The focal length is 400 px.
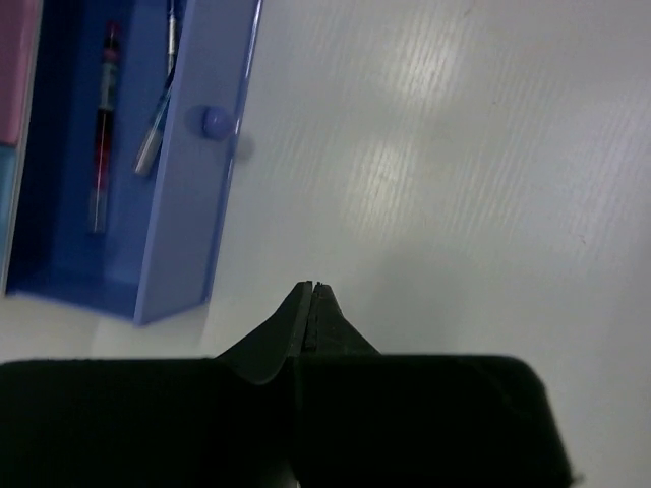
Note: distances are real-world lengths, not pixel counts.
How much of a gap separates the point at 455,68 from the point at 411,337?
6.58 inches

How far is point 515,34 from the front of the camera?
23.7 centimetres

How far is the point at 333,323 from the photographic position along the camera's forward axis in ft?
0.337

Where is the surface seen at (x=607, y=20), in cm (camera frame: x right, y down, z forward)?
(16.1, -13.0, 22.9)

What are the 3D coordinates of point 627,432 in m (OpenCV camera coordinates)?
(0.172, 0.109, 0.228)

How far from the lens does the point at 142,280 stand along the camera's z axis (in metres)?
0.193

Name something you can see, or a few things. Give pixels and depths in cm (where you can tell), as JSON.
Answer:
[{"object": "red pen", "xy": [102, 137], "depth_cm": 26.8}, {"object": "knob", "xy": [214, 122], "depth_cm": 22.1}, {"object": "blue pen", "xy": [158, 128]}]

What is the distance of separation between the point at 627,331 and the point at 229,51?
284 millimetres

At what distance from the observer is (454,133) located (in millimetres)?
242

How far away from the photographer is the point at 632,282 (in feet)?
0.746

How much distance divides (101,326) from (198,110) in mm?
172

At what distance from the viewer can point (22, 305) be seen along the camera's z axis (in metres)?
0.289

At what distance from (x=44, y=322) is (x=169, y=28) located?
0.225m

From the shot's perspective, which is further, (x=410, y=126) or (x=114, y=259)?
(x=114, y=259)

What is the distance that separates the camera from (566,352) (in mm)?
233

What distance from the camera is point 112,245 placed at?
274mm

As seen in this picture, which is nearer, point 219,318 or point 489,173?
point 489,173

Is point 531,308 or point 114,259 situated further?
point 114,259
